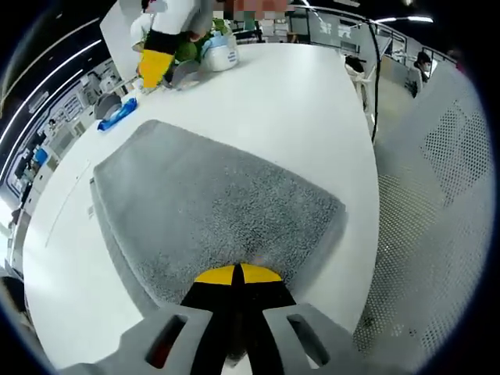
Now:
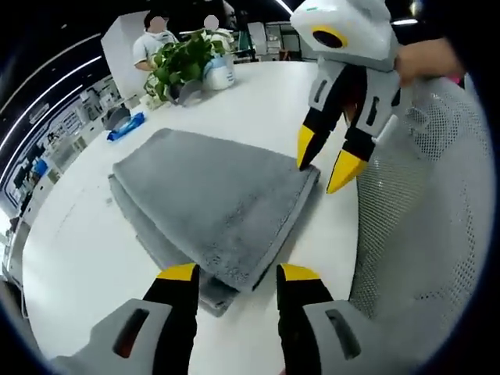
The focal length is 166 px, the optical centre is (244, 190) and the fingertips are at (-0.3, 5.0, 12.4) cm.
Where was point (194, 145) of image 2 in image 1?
[180, 146]
